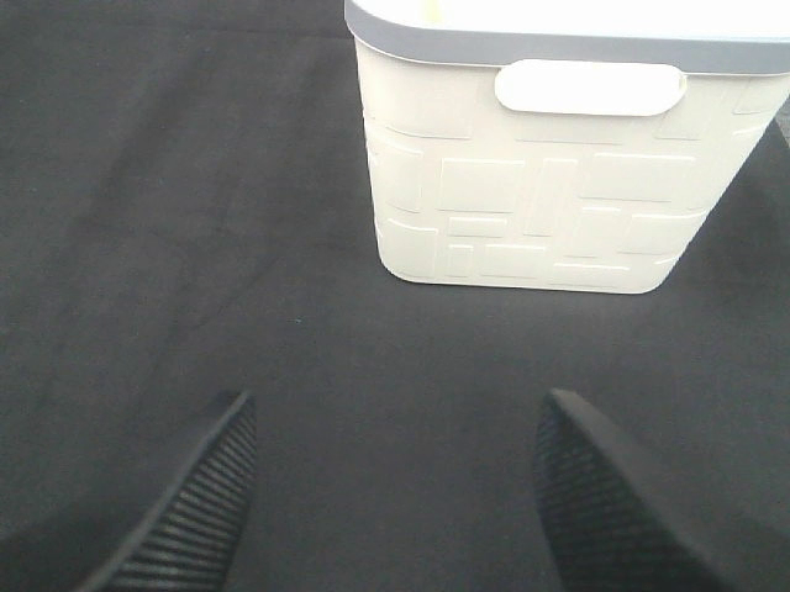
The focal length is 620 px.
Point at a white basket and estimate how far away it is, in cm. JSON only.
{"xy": [543, 185], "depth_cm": 36.6}
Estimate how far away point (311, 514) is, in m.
0.345
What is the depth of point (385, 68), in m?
0.312
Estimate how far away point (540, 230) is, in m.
0.398
